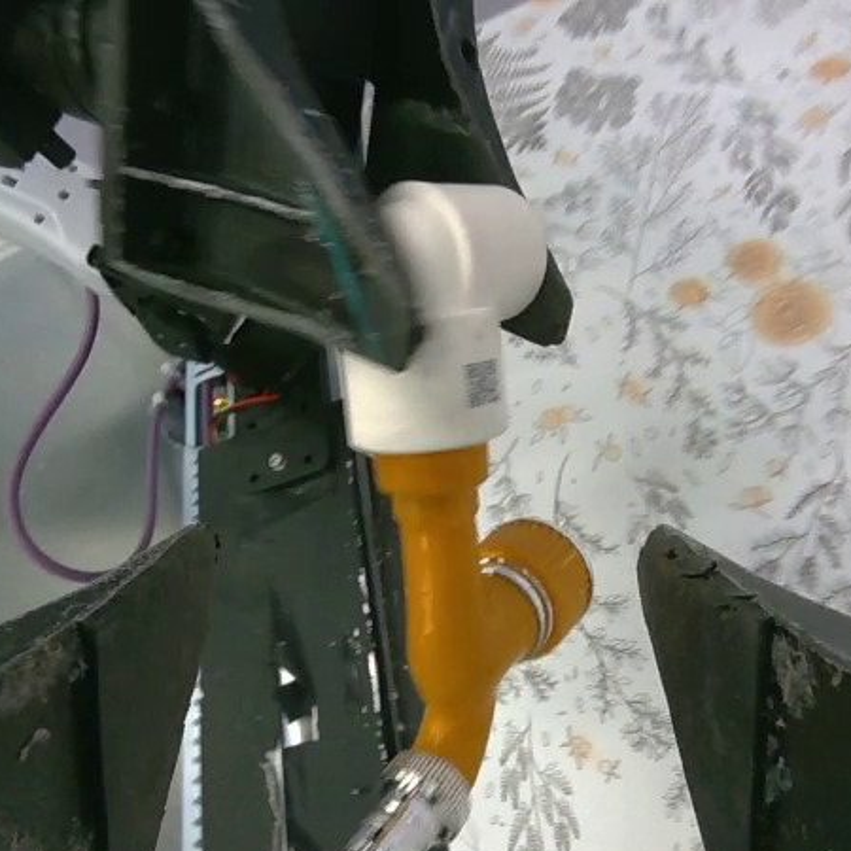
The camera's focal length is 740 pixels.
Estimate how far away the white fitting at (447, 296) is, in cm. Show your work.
True size ≈ 6.1 cm
Edges: (411, 453), (473, 186)
Apparent size = √((473 − 411)² + (453 − 186)²) = 274 px
Depth = focal length × true size ÷ apparent size = 740 × 6.1 ÷ 274 = 16.5 cm
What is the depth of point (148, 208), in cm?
16.8
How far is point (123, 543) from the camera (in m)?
0.507
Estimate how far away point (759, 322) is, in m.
0.399
